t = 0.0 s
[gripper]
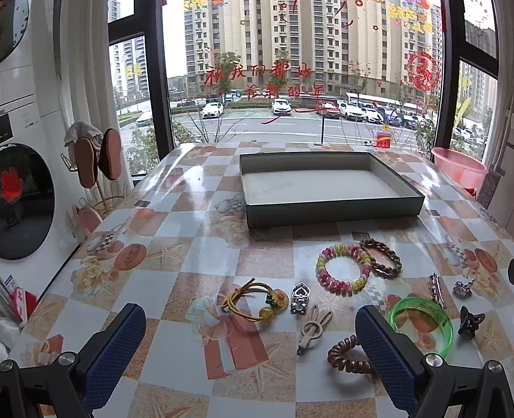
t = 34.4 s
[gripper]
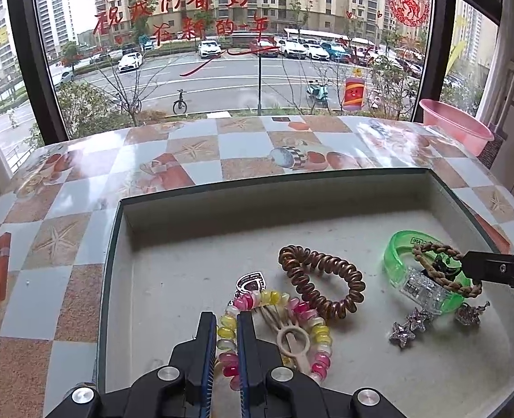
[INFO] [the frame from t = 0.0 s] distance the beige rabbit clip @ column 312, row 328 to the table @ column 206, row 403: 11.0cm
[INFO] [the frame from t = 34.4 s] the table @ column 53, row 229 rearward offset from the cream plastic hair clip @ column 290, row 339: 7.5cm
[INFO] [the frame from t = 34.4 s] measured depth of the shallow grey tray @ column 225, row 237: 20.6cm
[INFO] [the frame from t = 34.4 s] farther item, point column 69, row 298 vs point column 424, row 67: point column 424, row 67
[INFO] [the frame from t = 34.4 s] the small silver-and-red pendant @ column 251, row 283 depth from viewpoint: 16.6cm
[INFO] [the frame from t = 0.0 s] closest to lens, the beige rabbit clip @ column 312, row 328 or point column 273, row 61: the beige rabbit clip @ column 312, row 328
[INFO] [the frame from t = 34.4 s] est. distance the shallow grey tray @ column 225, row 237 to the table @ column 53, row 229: 16.9cm
